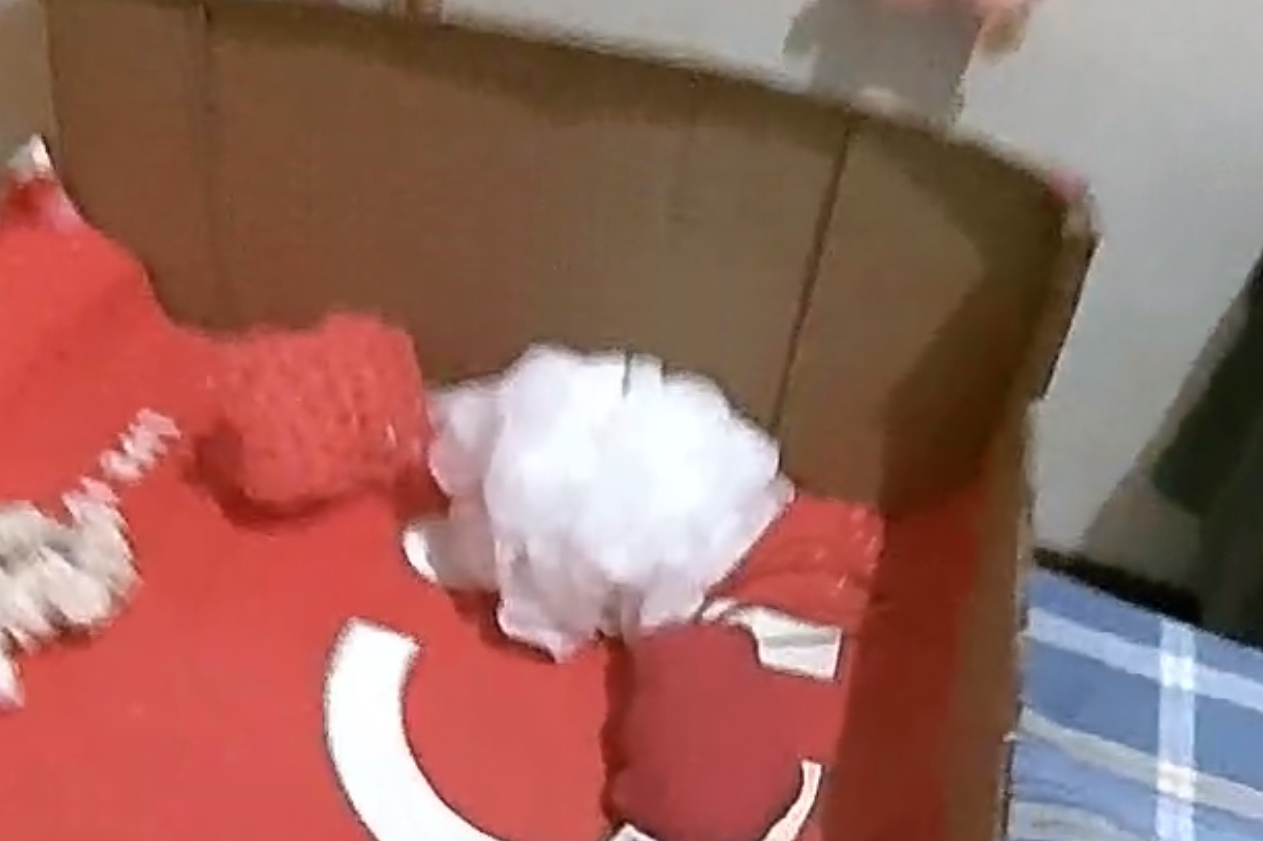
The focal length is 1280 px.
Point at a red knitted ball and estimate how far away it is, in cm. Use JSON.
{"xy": [313, 416], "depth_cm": 36.3}
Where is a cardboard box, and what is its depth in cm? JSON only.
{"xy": [623, 209], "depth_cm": 38.7}
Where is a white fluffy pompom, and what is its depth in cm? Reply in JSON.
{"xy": [612, 499], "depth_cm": 34.1}
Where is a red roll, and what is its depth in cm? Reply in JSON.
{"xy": [716, 757], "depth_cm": 31.2}
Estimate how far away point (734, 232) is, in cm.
38.3
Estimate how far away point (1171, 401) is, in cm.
132.9
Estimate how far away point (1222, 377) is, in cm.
125.7
